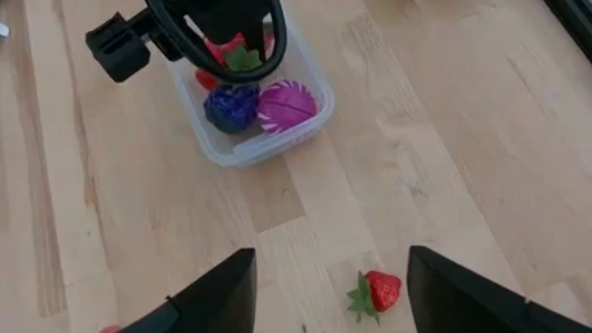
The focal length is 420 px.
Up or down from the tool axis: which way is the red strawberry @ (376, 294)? Down
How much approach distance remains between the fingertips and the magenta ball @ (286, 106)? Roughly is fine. 274 mm
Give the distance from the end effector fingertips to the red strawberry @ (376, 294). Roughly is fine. 228 mm
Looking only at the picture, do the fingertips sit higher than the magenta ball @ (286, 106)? Nope
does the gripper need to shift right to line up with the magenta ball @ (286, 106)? Nope
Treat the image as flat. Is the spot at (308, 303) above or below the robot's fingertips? Below
